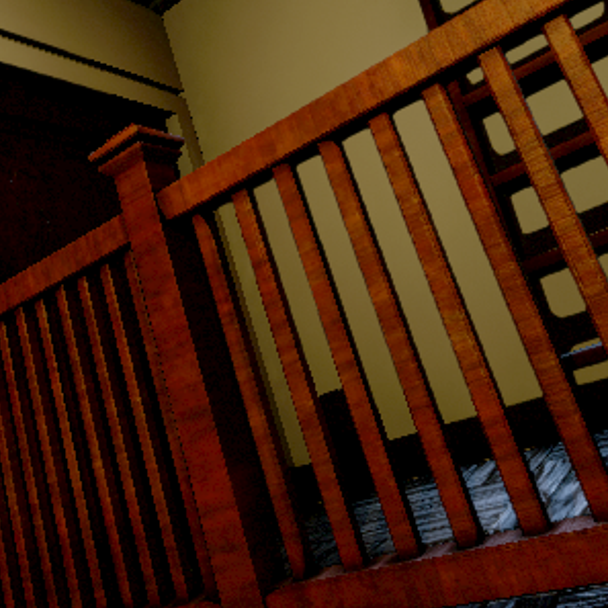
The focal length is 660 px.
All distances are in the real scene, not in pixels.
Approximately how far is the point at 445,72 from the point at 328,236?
7.09ft

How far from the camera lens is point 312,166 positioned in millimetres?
3186

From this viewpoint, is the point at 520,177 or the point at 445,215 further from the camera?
the point at 445,215

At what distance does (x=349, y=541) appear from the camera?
45.0 inches

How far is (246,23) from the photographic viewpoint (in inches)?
132

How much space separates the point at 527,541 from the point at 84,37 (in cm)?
297

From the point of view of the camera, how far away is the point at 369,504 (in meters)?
2.77

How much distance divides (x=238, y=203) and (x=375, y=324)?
190cm

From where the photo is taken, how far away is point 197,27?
11.6 feet

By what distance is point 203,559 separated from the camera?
1.31m

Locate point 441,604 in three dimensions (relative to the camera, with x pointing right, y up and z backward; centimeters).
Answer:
(20, -43, -105)

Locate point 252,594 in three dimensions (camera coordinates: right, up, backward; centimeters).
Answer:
(-9, -48, -121)

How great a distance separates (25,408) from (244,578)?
0.70 m

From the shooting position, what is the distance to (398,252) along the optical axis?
9.76ft

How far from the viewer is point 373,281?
1093 mm

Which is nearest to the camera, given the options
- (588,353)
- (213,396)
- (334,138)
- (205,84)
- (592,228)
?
(334,138)

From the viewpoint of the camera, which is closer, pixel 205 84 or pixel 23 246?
pixel 23 246

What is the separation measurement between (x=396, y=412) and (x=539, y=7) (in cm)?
231

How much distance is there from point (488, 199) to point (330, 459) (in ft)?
1.67

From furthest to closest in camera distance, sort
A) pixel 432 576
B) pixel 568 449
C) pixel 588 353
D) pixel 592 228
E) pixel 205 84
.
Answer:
1. pixel 205 84
2. pixel 592 228
3. pixel 588 353
4. pixel 432 576
5. pixel 568 449

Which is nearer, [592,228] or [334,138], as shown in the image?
[334,138]

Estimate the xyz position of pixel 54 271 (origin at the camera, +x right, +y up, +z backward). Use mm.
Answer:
(-555, 83, -1478)

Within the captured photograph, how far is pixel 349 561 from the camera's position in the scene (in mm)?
1146
